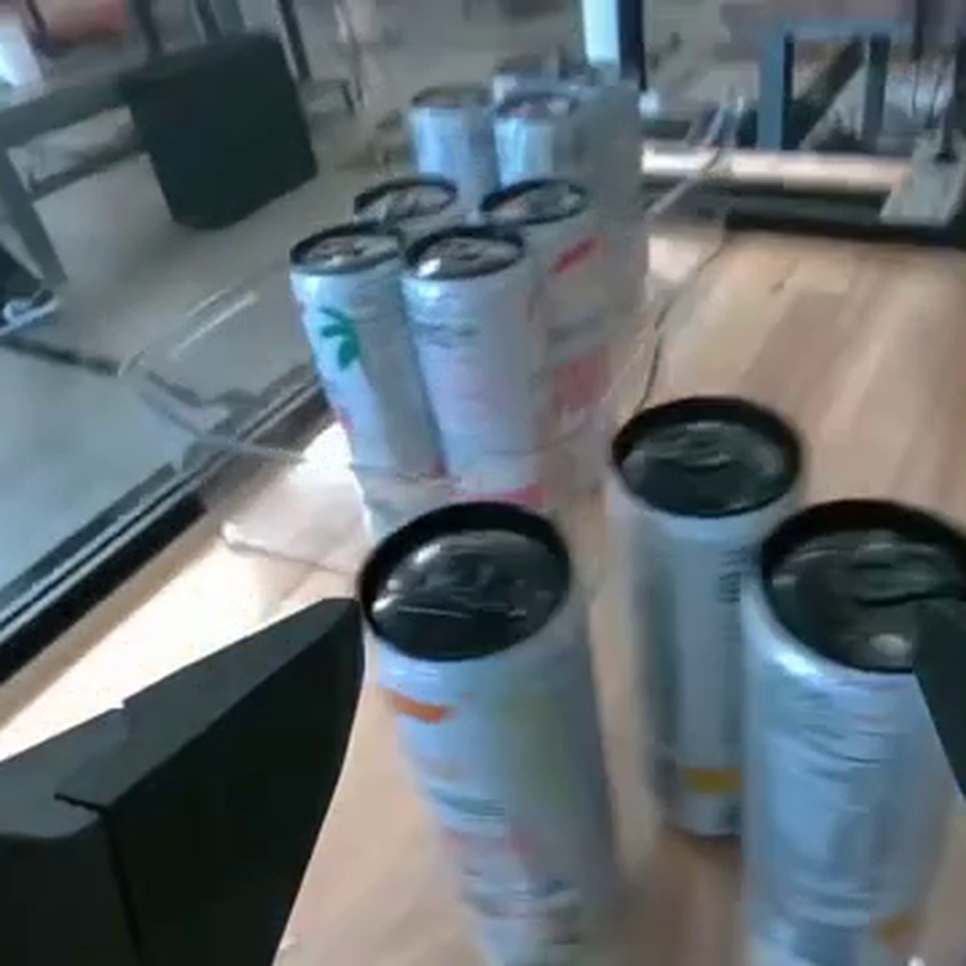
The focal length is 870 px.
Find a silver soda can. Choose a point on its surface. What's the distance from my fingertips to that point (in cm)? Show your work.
Where the fingertips would meet: pixel (655, 644), depth ~ 11.0 cm
Silver soda can: pixel (470, 285), depth ~ 35.2 cm
Forward = object depth - fingertip depth = 35.2 - 11.0 = 24.2 cm
Right of the fingertips ~ -5.2 cm
Down from the fingertips ~ -10.3 cm
Total distance = sqrt(forward**2 + right**2 + down**2) = sqrt(24.2**2 + (-5.2)**2 + (-10.3)**2) = 26.8 cm
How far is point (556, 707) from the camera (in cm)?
21.7
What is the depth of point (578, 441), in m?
0.449
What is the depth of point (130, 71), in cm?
310.2
